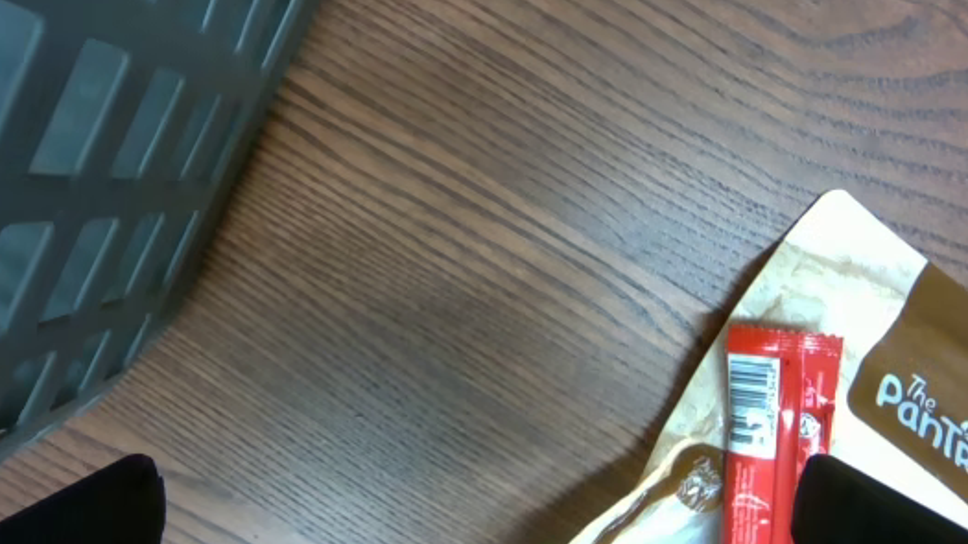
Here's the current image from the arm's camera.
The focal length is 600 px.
**Question:** Based on this wrist cam shot, is the packet at (943,423) left of where the TCP is now? Write 1 for yes and 0 for no.
**Answer:** 0

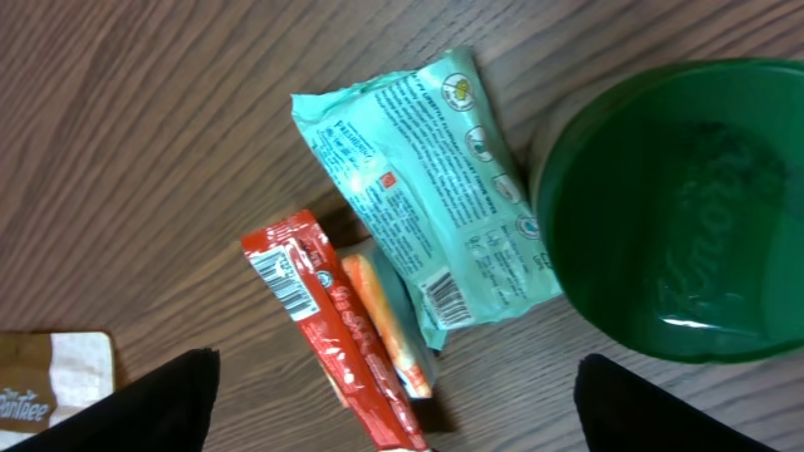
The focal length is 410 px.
**Question:** Based on this wrist cam shot, is the white barcode label at (271,264) left of where the TCP is now? Write 1 for yes and 0 for no.
**Answer:** 1

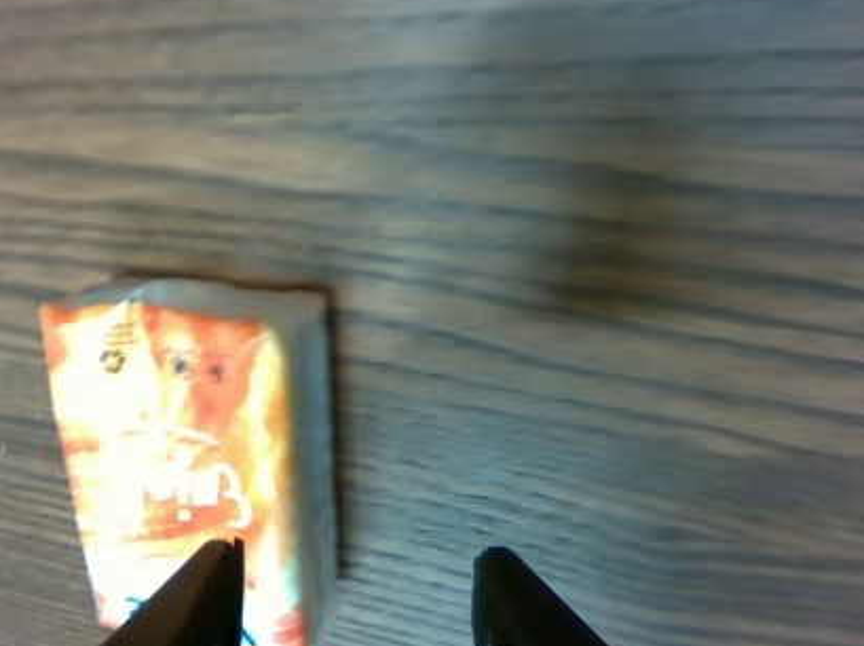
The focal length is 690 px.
**Question:** Based on this wrist cam shot, is the snack bag at (189,359) left of where the TCP is now? Write 1 for yes and 0 for no.
**Answer:** 1

